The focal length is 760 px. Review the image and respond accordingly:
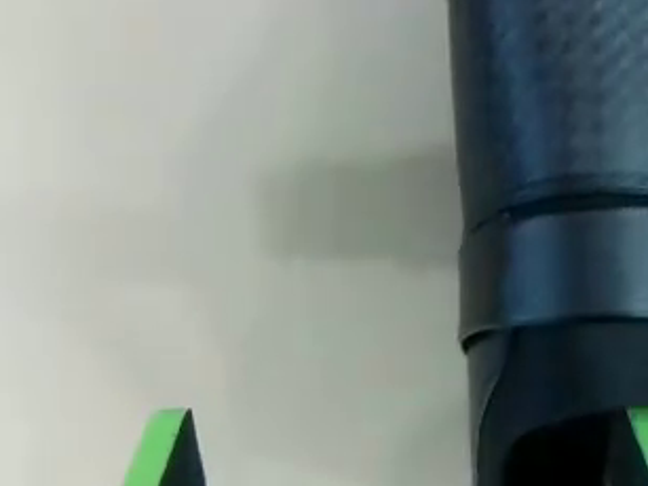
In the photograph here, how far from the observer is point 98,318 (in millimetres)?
264

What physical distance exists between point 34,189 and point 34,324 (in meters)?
0.054

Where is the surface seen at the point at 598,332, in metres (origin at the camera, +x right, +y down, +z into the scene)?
(0.049, 0.017, 0.131)

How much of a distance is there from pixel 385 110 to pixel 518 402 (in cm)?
10.6

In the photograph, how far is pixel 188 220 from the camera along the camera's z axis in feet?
0.795

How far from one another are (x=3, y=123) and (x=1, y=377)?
0.345ft

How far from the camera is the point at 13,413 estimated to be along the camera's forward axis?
0.957 feet

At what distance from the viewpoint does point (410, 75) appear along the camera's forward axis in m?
0.212

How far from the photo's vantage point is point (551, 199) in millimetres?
141

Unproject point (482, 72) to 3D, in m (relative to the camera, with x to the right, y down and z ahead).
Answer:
(0.033, -0.035, 0.155)

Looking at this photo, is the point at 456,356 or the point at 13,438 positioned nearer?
the point at 456,356

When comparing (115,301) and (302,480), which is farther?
(302,480)

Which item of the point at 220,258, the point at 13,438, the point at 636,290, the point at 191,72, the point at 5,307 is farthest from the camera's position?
the point at 13,438

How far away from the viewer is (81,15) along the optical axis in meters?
0.220

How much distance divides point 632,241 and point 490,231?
0.096 feet

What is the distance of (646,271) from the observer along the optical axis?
131 millimetres

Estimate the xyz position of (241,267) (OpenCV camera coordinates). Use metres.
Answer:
(-0.027, 0.008, 0.246)

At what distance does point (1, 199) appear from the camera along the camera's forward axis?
0.823 ft

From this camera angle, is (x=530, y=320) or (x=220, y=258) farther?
(x=220, y=258)

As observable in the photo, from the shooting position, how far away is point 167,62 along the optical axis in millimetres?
222

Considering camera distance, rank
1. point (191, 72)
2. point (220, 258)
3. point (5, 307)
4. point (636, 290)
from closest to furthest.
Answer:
point (636, 290) < point (191, 72) < point (220, 258) < point (5, 307)

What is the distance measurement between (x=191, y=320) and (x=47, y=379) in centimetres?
7.1

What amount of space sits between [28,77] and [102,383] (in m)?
0.115
